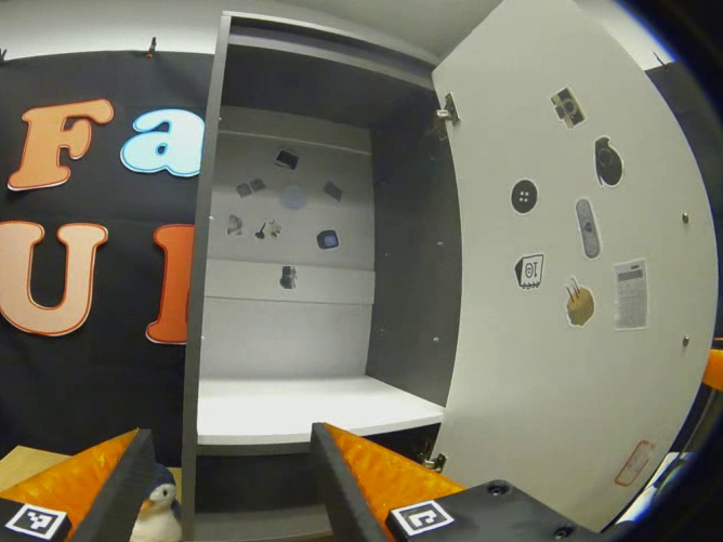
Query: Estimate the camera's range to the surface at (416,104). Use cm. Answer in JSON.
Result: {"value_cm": 55.5}
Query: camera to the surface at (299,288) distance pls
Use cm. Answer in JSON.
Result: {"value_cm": 61.4}
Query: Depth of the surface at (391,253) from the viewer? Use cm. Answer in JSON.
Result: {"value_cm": 63.2}
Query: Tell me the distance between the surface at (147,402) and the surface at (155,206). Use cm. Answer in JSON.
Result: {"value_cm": 51.5}
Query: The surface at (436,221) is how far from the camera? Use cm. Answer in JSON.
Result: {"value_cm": 51.5}
